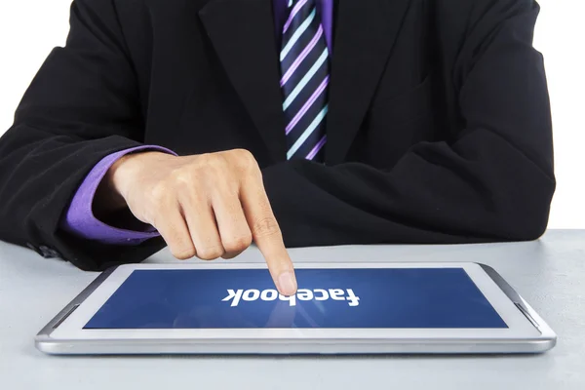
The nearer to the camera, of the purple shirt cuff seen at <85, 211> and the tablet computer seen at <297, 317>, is the tablet computer.
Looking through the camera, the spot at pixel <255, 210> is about 52.2 cm away.
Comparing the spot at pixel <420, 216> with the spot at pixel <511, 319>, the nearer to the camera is the spot at pixel <511, 319>.
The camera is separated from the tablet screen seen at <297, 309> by 46.9 cm.
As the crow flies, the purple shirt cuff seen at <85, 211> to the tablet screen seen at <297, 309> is 19.8 cm.
